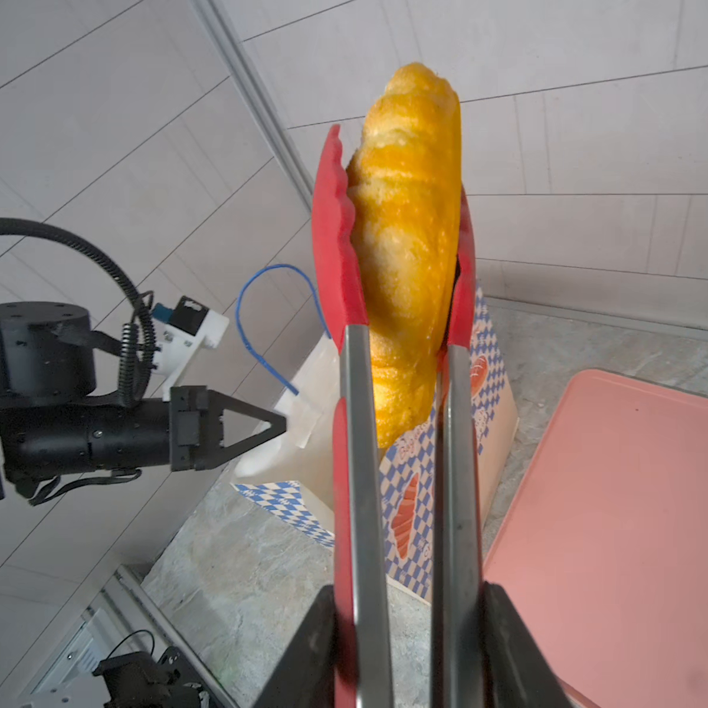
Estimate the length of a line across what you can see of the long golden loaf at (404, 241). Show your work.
True span ≈ 10.4 cm
Endpoints: (404, 66), (404, 432)
Span in pixels = 432 - 66 = 366 px
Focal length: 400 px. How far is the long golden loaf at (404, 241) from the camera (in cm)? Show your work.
Distance from the camera = focal length · true span / span in pixels = 400 · 10.4 / 366 = 11.4 cm
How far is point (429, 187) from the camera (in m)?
0.109
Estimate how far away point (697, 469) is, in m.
0.487
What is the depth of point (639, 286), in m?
0.617
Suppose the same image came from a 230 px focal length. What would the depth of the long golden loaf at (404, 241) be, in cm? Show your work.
Distance from the camera = focal length · true span / span in pixels = 230 · 10.4 / 366 = 6.5 cm
